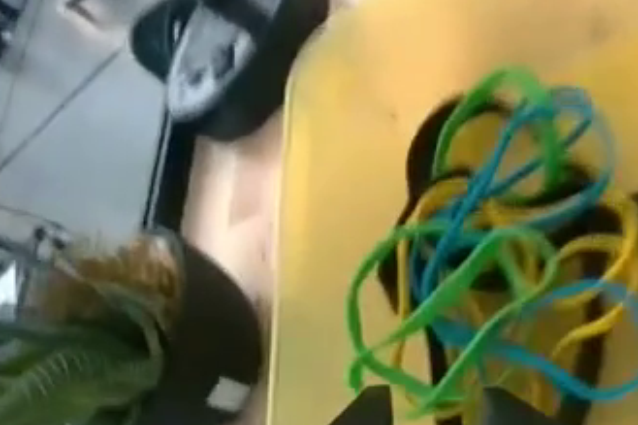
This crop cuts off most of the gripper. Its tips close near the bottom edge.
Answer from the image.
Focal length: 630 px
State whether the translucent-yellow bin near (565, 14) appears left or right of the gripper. Right
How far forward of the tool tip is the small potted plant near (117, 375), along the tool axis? 10.8 centimetres
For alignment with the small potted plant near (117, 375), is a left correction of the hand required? Yes
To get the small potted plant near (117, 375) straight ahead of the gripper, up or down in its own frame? Down
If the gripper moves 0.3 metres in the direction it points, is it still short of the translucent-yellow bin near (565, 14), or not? No
